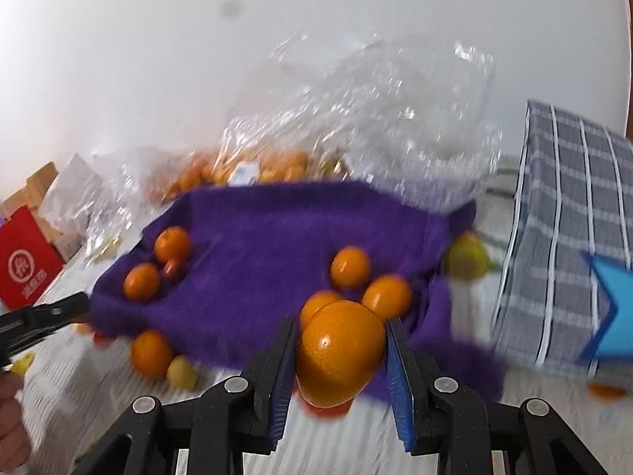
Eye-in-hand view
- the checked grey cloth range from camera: 23.2 cm.
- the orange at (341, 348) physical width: 2.9 cm.
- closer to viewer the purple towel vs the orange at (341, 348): The orange.
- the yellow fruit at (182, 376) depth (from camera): 19.2 cm.
